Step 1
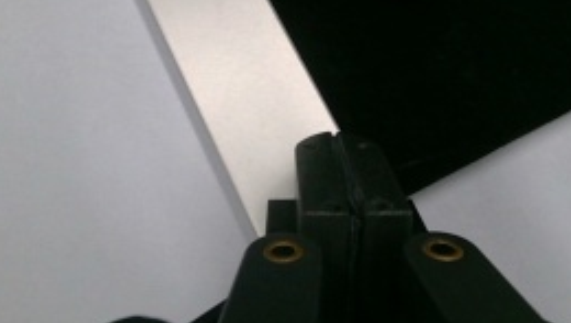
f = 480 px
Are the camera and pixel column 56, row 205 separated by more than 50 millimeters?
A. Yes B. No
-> A
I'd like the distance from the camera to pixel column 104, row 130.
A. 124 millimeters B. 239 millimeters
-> A
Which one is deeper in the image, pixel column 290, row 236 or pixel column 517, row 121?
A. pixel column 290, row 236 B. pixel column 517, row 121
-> B
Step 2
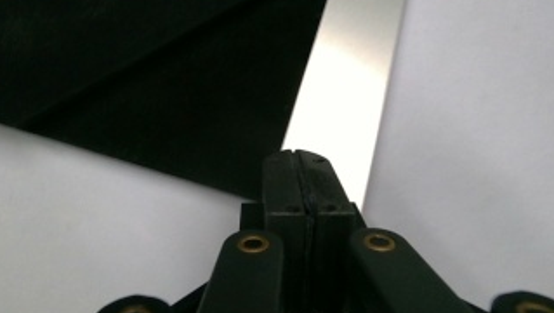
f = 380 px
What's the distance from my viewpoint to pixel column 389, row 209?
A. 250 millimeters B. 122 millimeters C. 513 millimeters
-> B
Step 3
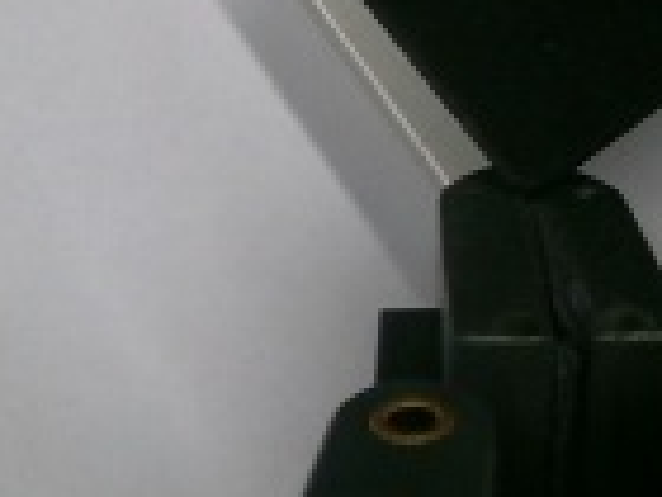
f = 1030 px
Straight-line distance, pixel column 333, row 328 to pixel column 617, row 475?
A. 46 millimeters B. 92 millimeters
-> A
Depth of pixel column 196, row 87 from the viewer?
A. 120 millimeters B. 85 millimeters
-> A
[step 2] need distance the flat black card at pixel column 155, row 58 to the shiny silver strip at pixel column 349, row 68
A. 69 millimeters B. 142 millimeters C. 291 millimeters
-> A
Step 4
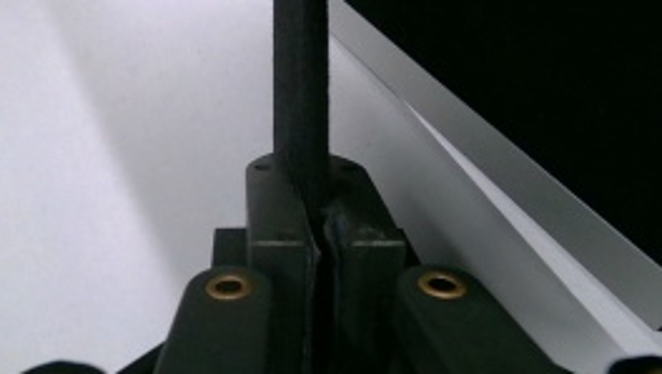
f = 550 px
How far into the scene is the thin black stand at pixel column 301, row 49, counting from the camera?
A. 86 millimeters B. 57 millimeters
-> A
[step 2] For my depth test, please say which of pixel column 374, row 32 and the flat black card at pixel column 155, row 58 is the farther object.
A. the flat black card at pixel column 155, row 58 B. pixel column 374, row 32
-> B
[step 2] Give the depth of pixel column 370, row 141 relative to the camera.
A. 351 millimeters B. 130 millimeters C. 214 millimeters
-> B
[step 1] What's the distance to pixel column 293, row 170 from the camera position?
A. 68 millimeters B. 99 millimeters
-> B
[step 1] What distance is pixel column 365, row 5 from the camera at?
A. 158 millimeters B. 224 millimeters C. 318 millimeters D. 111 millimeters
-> D
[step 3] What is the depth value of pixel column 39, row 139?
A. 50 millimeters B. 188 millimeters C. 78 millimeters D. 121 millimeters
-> D
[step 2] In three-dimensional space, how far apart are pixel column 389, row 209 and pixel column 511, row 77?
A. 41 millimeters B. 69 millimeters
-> B
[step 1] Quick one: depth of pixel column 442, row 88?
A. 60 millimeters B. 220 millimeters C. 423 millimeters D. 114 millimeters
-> D
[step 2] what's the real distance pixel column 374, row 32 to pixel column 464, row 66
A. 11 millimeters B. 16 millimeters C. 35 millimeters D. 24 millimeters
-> C
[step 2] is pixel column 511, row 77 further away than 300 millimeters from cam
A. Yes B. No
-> B
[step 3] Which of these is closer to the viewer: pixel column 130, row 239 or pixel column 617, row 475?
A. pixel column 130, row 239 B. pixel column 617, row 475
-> B
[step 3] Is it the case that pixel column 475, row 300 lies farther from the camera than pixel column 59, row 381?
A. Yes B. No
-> B
